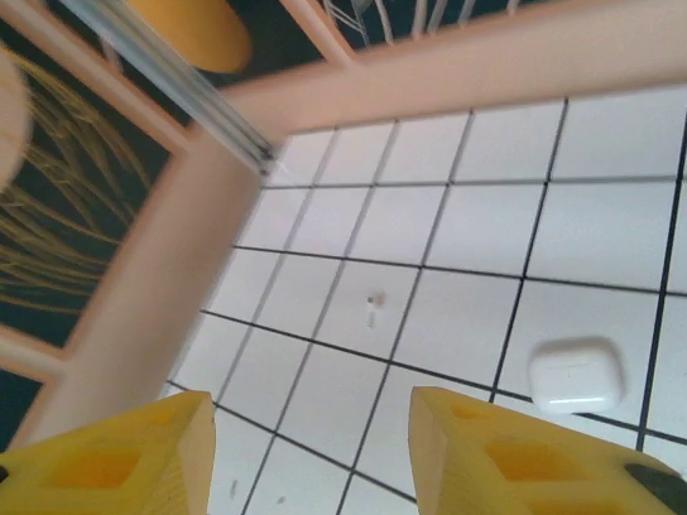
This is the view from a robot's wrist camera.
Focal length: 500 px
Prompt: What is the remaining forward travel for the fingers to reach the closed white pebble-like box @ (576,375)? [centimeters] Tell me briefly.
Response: Around 20.5 centimeters to go.

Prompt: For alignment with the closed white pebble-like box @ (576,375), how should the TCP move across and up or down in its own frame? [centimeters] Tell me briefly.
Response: Move the gripper 19.6 centimeters right and 17.9 centimeters down.

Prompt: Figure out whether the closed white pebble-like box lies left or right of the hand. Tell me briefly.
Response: Pretty sure it's right.

